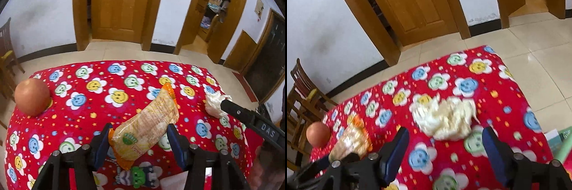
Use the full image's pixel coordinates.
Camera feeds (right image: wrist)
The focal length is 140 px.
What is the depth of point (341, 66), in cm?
145.5
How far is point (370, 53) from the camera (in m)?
1.39
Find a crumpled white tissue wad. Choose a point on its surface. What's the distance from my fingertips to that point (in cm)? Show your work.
Where the fingertips would meet: at (446, 131), depth ≈ 12.9 cm
Crumpled white tissue wad: at (445, 119), depth ≈ 13.3 cm
Ahead = object depth - fingertip depth = 13.3 - 12.9 = 0.4 cm
Right of the fingertips ≈ -0.1 cm
Down from the fingertips ≈ -1.1 cm
Total distance = √(ahead² + right² + down²) = √(0.4² + (-0.1)² + (-1.1)²) = 1.2 cm
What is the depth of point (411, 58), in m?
1.47
